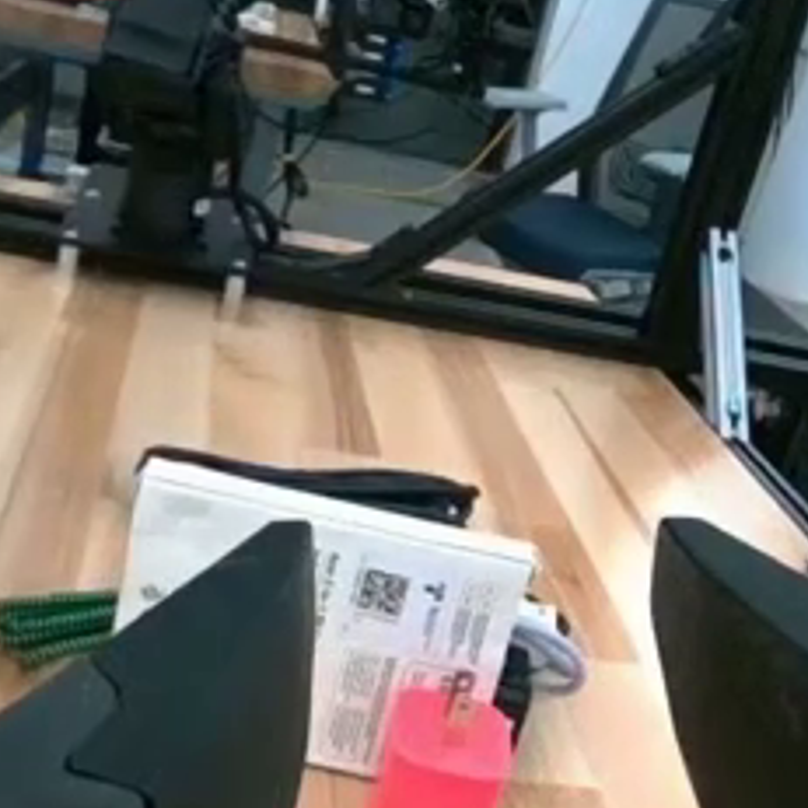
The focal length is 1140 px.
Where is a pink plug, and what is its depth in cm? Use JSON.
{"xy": [442, 767], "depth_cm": 31.1}
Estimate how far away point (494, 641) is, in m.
0.338
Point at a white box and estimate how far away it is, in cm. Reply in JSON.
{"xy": [421, 578], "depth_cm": 33.3}
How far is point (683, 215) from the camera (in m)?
0.799
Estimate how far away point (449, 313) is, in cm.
78.9
